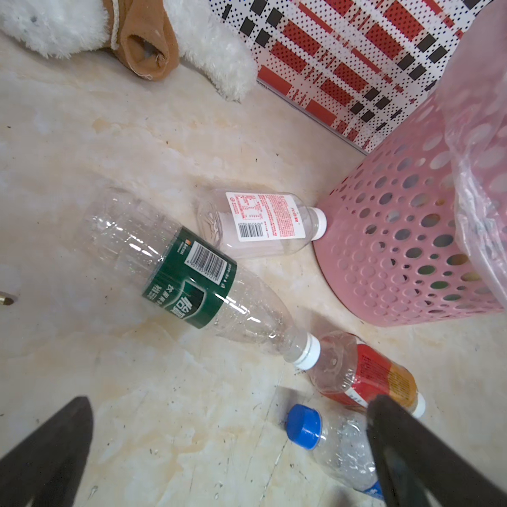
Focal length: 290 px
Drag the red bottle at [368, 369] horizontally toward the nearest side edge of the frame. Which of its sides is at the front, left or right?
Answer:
right
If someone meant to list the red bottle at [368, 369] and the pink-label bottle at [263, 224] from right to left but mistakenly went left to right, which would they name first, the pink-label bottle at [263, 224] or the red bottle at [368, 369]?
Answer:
the pink-label bottle
